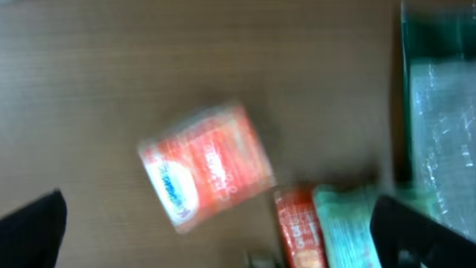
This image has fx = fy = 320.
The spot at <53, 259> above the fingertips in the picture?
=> No.
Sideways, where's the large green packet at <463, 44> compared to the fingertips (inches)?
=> 7 inches to the right, roughly.
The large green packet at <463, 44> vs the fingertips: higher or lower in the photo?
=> The large green packet at <463, 44> is higher in the photo.
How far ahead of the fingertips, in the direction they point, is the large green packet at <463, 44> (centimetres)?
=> Approx. 15 centimetres.
